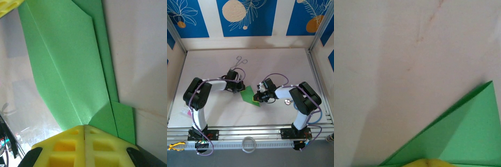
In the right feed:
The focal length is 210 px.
Q: Camera-to-paper at [473, 135] range, in cm? Just the number.
A: 10.7
Q: Camera-to-spot at [372, 140] range, in cm? Just the number.
A: 7.6
Q: Camera-to-spot at [451, 74] range, in cm? Just the number.
A: 9.3
Q: Camera-to-spot at [471, 40] range, in cm? Just the number.
A: 9.7
Q: Camera-to-spot at [344, 114] range, in cm? Just the number.
A: 6.8
Q: Camera-to-spot at [406, 120] range, in cm? Just the number.
A: 8.3
Q: what depth is the spot at [474, 45] at
Report lengths in cm. Just the number.
A: 9.9
